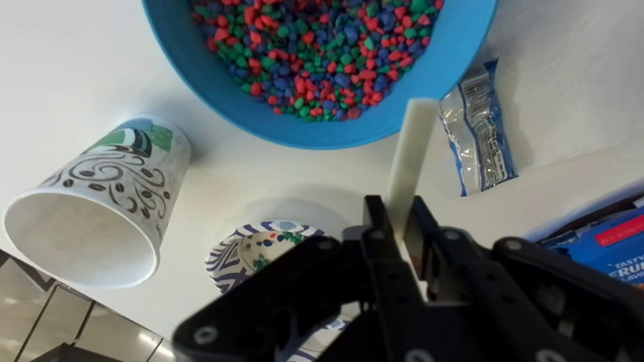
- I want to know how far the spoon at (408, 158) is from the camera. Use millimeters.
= 140
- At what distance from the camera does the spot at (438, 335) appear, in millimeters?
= 76
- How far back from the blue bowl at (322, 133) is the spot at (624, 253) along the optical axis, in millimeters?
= 84
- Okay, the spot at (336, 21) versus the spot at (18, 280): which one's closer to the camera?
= spot at (336, 21)
